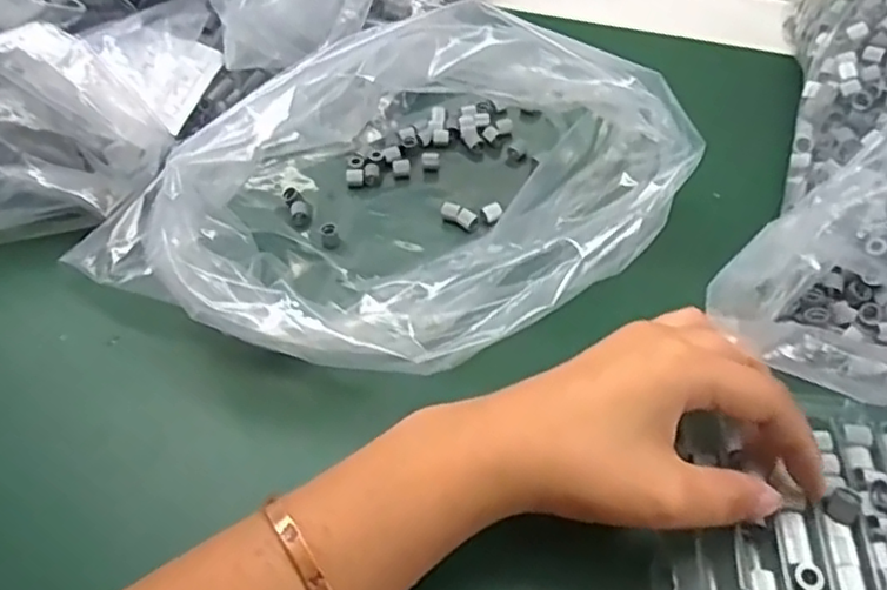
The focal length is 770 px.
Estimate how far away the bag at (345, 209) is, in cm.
37.0
